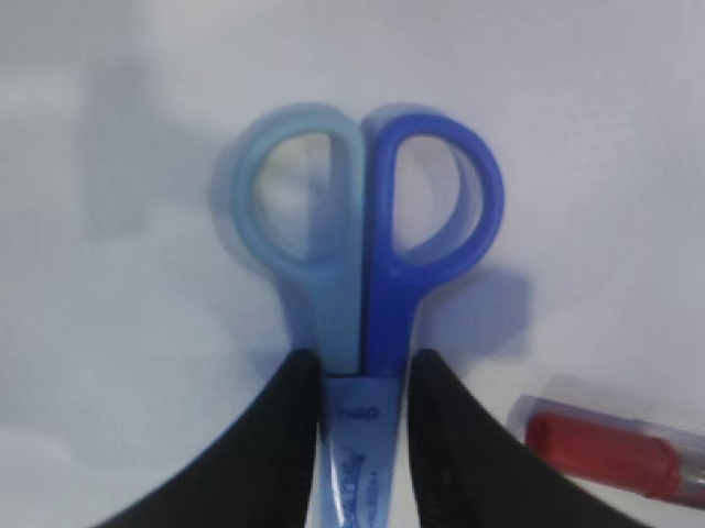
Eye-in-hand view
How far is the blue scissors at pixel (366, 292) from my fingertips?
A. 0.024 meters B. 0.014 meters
A.

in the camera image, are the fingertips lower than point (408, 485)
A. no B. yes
A.

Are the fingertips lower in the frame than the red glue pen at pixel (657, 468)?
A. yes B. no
B.

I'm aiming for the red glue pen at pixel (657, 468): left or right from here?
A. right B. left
A.

